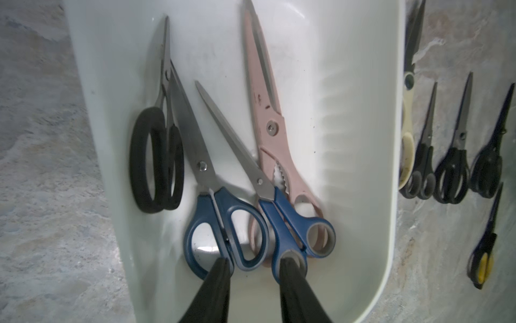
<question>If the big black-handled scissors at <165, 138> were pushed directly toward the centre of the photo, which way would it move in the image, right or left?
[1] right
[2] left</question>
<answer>1</answer>
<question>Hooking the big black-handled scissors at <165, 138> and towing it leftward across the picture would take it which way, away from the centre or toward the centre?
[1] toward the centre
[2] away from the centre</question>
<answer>2</answer>
